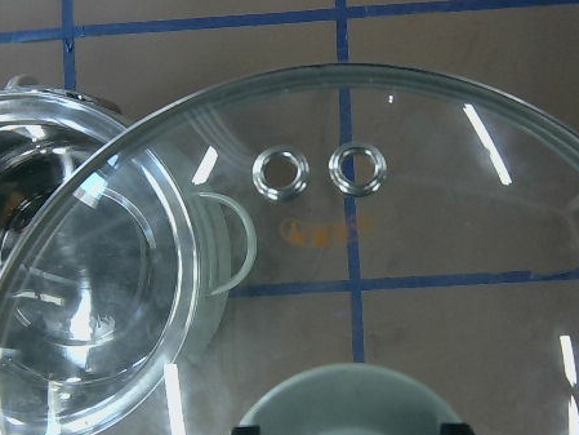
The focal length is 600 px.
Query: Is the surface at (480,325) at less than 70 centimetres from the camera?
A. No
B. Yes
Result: B
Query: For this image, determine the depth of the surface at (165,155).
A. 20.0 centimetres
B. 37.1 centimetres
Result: A
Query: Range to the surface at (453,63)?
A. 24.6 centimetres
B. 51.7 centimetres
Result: B
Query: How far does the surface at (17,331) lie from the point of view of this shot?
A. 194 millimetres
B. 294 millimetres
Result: A
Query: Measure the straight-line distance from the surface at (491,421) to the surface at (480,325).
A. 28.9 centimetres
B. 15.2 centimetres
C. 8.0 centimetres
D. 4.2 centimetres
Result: C
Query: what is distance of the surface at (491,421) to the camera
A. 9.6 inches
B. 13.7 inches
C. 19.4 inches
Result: C
